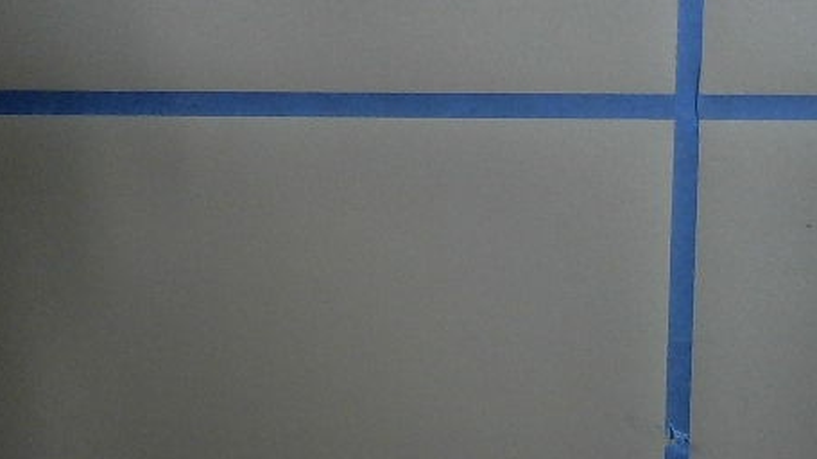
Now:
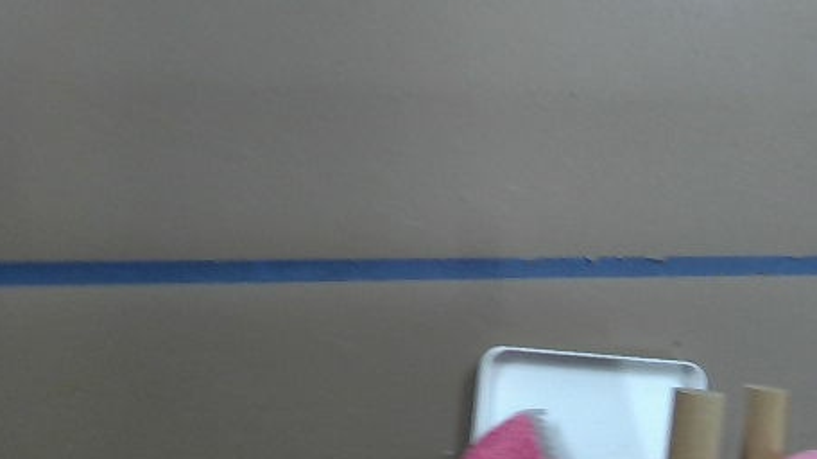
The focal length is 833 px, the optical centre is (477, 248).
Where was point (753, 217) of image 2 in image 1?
out of view
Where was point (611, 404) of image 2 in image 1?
out of view
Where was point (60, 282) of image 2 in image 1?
[796, 114]
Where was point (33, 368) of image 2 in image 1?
[769, 201]
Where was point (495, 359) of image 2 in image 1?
out of view
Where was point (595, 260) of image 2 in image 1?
out of view
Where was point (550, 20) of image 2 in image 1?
out of view
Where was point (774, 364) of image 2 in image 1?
out of view
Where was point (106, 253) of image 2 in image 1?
out of view
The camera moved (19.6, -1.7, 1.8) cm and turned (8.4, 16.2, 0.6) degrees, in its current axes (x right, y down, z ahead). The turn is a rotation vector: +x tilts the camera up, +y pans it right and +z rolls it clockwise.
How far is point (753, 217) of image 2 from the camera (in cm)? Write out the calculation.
Match in image 1: out of view, so can't triangulate
Depth ≈ 40.8 cm
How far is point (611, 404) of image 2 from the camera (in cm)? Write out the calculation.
Match in image 1: out of view, so can't triangulate
Depth ≈ 38.4 cm
